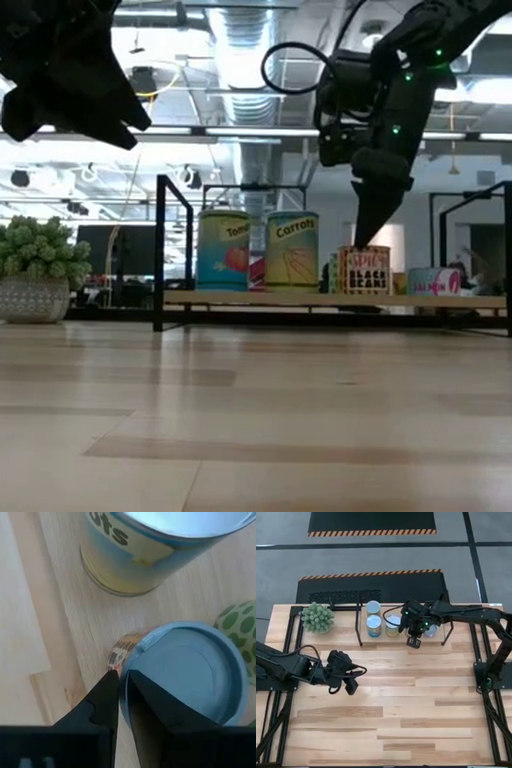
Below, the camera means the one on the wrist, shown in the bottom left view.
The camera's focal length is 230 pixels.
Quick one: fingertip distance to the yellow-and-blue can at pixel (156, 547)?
About 2.3 inches from the yellow-and-blue can at pixel (156, 547).

